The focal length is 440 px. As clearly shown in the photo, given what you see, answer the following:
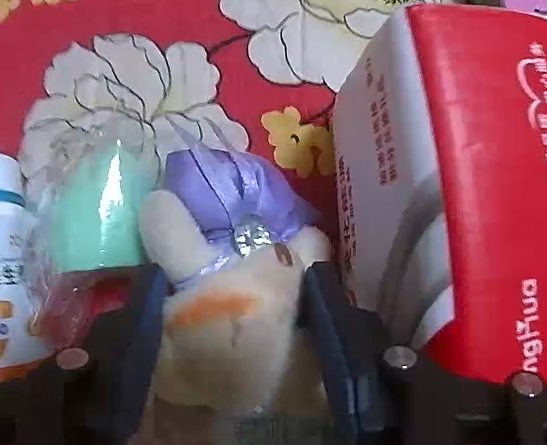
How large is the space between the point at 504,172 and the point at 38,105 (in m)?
0.196

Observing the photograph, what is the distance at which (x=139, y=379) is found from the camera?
3.36 inches

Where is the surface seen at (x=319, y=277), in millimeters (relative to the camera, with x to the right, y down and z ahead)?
(12, 15, 115)

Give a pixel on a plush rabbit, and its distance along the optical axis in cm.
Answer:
(236, 306), 11.2 cm

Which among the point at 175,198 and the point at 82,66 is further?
the point at 82,66

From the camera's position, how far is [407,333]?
0.338 ft

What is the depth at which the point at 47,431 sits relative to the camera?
59mm

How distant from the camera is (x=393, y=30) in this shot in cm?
10.2

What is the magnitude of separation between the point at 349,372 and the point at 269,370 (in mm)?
35

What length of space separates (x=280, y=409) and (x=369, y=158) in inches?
3.01

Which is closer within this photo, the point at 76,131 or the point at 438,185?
the point at 438,185

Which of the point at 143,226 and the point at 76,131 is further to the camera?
the point at 76,131

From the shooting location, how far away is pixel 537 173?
9.5cm

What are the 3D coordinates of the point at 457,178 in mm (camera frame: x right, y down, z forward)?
(43, -9, 94)

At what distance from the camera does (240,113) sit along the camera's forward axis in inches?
7.00

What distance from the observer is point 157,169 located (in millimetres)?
155

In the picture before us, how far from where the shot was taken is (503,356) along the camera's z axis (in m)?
0.089
